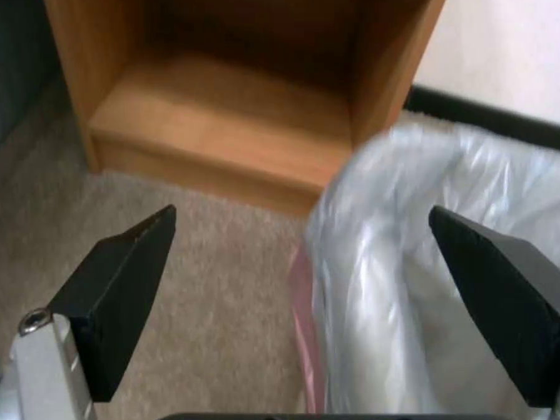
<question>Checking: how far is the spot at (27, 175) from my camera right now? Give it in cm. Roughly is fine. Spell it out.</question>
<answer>forty-three centimetres</answer>
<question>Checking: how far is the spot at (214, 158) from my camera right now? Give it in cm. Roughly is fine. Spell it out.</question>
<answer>forty-three centimetres</answer>
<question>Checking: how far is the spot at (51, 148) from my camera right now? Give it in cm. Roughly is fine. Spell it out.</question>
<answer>forty-six centimetres</answer>
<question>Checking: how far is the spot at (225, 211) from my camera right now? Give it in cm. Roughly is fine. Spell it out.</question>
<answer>forty-six centimetres</answer>
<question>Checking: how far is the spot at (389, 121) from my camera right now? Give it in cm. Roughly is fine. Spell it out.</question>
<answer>thirty-five centimetres</answer>
